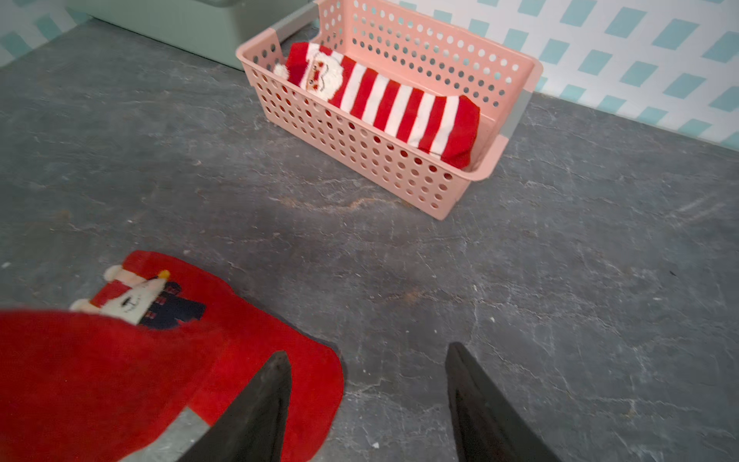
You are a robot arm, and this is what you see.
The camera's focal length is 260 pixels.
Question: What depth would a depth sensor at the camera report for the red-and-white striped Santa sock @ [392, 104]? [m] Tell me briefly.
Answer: It's about 0.311 m away.

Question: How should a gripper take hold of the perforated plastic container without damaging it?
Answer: Grip its rim gently but firmly.

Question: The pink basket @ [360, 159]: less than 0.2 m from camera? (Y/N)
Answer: N

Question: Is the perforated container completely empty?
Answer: No, it is not empty.

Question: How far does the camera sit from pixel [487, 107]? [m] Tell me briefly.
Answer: Roughly 0.372 m.

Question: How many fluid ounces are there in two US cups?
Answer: 16 fluid ounces.

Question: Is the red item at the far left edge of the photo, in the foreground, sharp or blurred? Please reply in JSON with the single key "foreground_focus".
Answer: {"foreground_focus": "blurred"}

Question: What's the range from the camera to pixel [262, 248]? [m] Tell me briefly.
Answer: Approximately 0.271 m.

